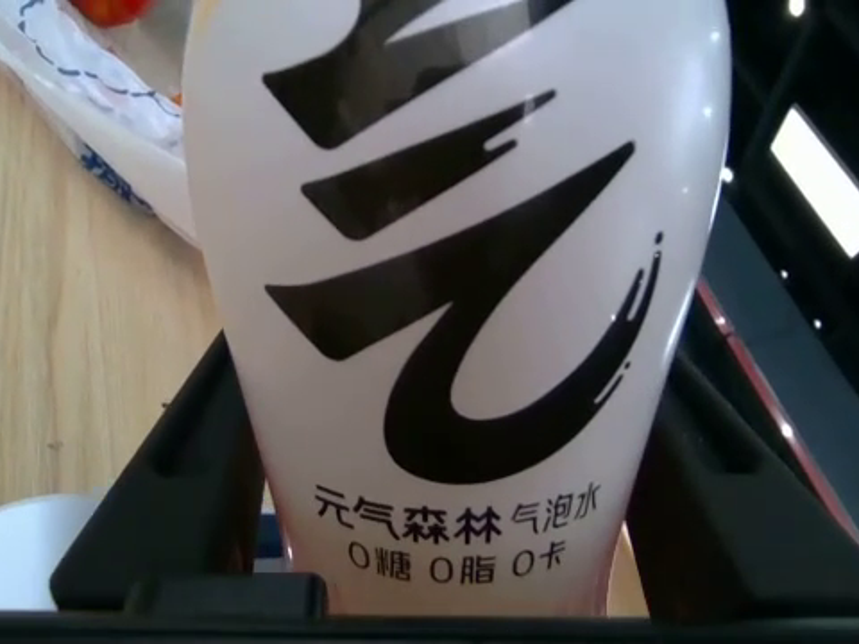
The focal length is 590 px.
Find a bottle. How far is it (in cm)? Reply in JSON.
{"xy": [455, 152], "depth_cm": 5.6}
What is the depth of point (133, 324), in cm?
25.6
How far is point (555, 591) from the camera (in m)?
0.086
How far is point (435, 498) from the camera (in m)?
0.074
